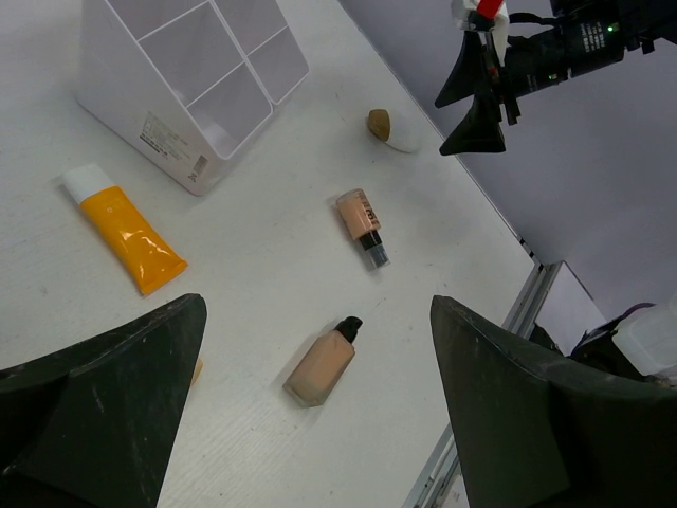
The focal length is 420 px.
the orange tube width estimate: 3.5 cm
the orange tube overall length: 12.0 cm
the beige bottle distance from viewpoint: 37.9 cm
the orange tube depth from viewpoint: 33.8 cm
